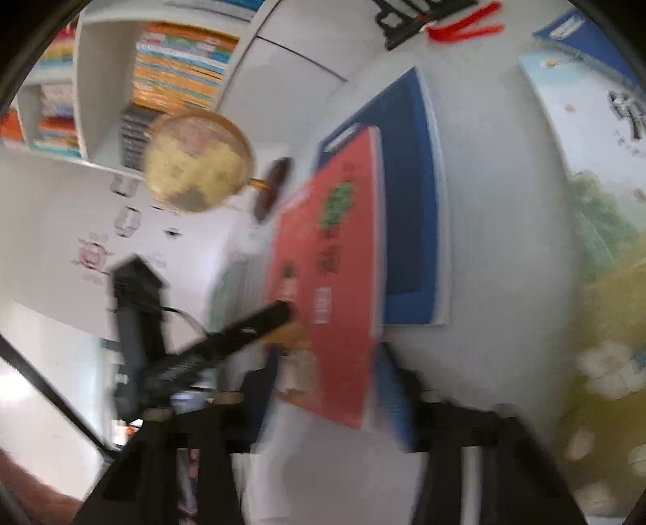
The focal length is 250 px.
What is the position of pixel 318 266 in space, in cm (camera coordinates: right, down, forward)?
(-0.6, -1.5, 18.9)

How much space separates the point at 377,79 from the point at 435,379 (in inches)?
12.44

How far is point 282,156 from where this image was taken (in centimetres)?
47.0

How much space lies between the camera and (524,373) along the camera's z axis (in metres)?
0.067

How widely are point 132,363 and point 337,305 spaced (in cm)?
15.3

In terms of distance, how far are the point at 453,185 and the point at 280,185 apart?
1.072 ft

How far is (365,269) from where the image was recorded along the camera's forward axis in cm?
14.4

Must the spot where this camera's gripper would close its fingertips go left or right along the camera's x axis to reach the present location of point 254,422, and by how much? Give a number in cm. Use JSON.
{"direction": "left", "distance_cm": 2.3}

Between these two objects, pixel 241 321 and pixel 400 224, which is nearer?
pixel 400 224

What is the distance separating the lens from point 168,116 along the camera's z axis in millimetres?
260

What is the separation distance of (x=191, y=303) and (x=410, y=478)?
1.755m

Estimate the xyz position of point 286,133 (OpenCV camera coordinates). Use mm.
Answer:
(-81, -307, 430)

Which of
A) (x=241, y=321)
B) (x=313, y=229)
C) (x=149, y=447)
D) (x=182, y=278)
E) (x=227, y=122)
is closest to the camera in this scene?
(x=149, y=447)

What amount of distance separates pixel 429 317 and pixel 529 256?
5.3 centimetres

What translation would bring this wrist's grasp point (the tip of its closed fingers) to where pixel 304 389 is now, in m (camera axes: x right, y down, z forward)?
(-0.017, 0.039, 0.041)

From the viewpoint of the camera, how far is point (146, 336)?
0.144 meters

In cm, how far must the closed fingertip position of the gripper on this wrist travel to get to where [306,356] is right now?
5.2

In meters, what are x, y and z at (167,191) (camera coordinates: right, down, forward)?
(-0.246, -0.147, 0.308)

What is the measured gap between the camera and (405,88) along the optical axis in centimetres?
15.7

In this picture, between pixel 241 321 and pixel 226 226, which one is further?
pixel 226 226

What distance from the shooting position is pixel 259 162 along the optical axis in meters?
0.507

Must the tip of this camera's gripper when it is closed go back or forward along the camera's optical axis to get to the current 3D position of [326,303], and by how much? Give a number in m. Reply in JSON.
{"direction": "forward", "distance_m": 0.040}

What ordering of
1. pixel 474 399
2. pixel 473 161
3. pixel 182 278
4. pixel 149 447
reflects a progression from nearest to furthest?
1. pixel 149 447
2. pixel 474 399
3. pixel 473 161
4. pixel 182 278

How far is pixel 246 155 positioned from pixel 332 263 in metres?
0.297

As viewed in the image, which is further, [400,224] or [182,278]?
[182,278]

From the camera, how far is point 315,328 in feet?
0.570

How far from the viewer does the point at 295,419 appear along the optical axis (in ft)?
0.602
